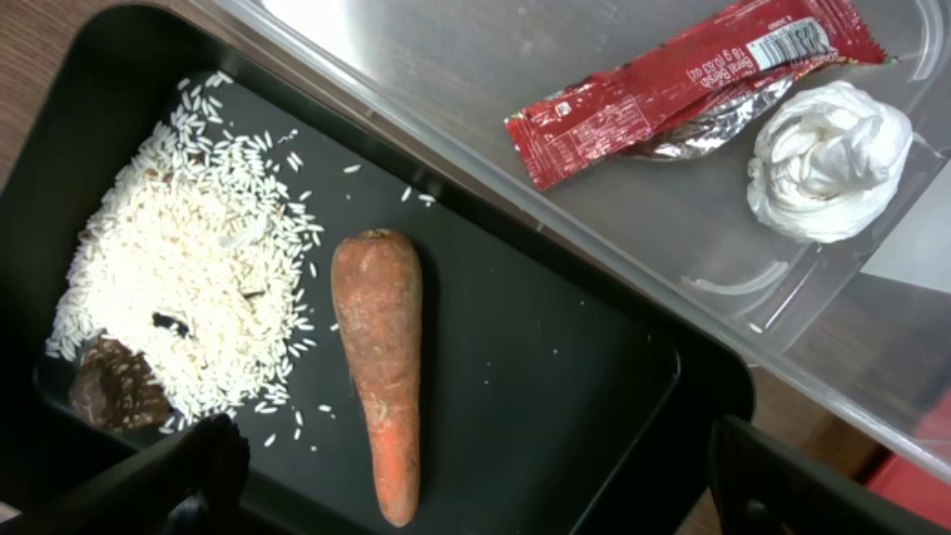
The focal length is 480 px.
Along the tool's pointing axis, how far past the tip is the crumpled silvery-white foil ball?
8.9 cm

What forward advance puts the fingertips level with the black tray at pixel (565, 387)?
10.0 cm

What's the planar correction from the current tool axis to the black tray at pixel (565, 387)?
4.0 cm right / 7.0 cm down

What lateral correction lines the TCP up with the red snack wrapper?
7.1 cm right

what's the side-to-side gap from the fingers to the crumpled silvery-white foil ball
11.9 cm right

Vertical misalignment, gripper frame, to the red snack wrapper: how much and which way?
5.6 cm up

